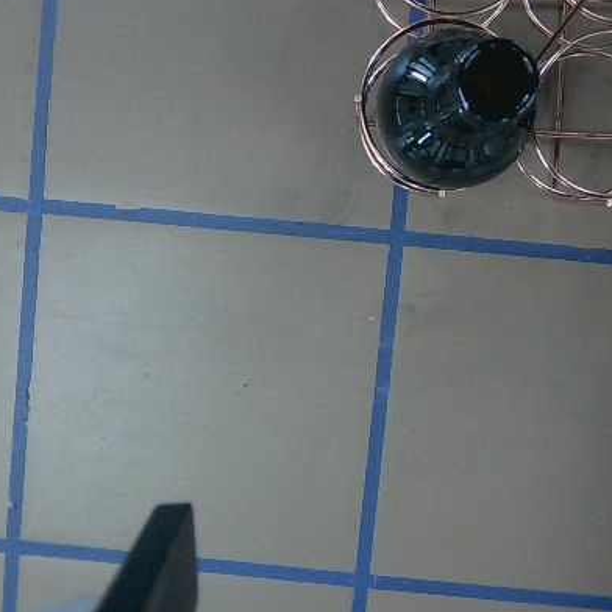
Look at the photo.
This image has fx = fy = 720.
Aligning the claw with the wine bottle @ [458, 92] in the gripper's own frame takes 2.0cm to the right and 10.2cm up.
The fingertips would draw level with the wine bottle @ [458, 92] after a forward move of 7.7cm.
